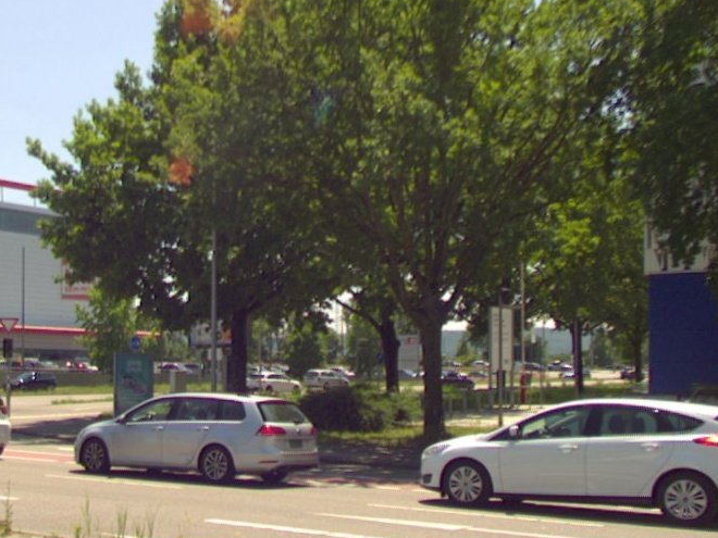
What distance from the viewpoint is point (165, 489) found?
1577 cm

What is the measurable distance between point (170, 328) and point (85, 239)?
418cm

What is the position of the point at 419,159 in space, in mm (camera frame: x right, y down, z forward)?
(1306, -2521, 26838)

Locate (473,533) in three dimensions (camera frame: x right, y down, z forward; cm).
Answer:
(114, 267, 1156)

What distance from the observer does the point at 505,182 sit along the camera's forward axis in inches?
1032

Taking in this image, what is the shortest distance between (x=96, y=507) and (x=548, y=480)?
562 cm

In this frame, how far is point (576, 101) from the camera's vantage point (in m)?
24.9

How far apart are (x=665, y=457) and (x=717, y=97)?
1074 centimetres

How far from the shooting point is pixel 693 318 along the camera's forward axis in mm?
38973

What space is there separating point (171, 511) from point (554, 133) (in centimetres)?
1760

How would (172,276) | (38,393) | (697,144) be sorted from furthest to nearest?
(38,393), (172,276), (697,144)

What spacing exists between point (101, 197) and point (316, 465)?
1971cm

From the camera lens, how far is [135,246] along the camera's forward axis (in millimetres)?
35765

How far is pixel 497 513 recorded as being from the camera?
14.1 meters

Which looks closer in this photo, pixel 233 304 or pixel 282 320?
pixel 233 304

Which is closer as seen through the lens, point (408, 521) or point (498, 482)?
point (408, 521)

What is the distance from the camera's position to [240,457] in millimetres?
16567

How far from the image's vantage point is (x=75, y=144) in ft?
113

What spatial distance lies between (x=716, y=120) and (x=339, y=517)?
1281 centimetres

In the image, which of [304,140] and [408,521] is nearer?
[408,521]

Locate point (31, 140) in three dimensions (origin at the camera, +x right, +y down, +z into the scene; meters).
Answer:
(-10.86, -4.20, 35.05)

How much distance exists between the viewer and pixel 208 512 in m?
12.5

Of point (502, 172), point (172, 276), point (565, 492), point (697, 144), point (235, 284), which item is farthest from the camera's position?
point (172, 276)
